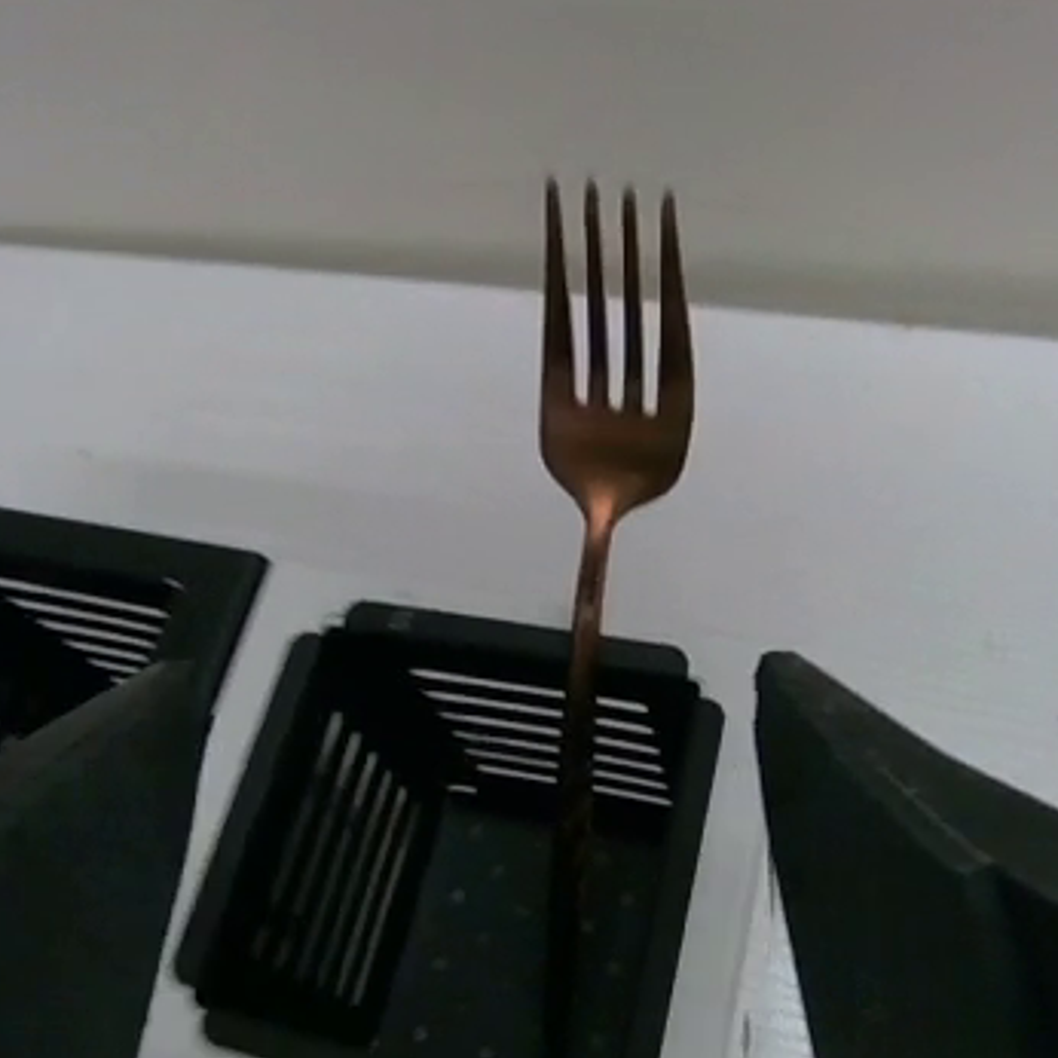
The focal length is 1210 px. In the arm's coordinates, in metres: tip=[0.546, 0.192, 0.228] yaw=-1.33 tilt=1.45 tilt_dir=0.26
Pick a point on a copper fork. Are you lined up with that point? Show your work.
Copper fork: at (613, 444)
Spot straight below the gripper: (627, 1010)
Gap right in the image ≈ 0.016 m
Gap up in the image ≈ 0.052 m
Image right, in the arm's axes = (cos(yaw), sin(yaw)) = (cos(-1.33), sin(-1.33)) = (0.238, -0.971)
Image up, in the arm's axes = (-sin(yaw), cos(yaw)) = (0.971, 0.238)
Move = gap right × image right + gap up × image up = 0.016 × (0.238, -0.971) + 0.052 × (0.971, 0.238) = (0.054, -0.003) m
Goal = tip + move = (0.546, 0.192) + (0.054, -0.003) = (0.600, 0.189) m
Distance to move = √(0.054² + (-0.003)²) = 0.054 m
Lined up (within 0.02 m)? 0.054 ≥ 0.02, so no
